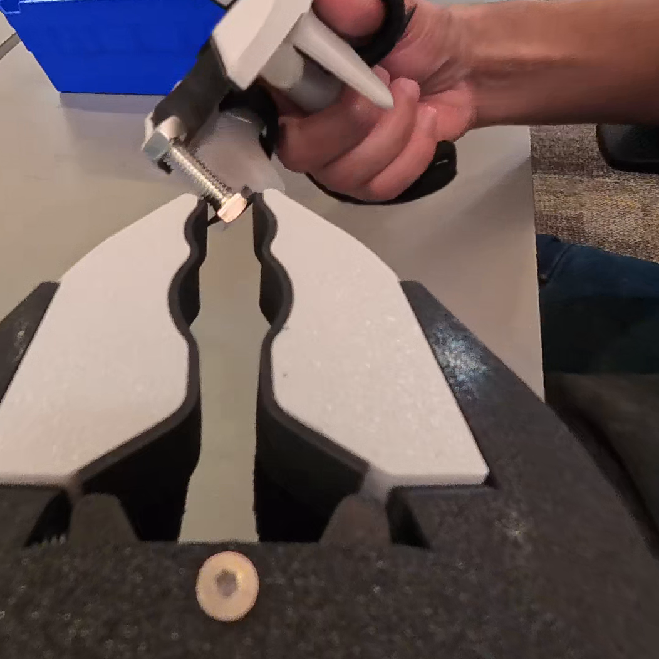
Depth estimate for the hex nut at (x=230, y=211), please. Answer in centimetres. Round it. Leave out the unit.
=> 13
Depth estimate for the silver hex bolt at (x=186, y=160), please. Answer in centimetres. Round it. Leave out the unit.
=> 12
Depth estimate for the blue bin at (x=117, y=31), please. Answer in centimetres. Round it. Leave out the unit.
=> 36
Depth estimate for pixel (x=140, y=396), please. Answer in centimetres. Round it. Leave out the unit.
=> 7
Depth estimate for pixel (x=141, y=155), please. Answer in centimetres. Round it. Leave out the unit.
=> 39
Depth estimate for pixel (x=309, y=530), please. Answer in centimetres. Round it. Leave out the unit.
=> 24
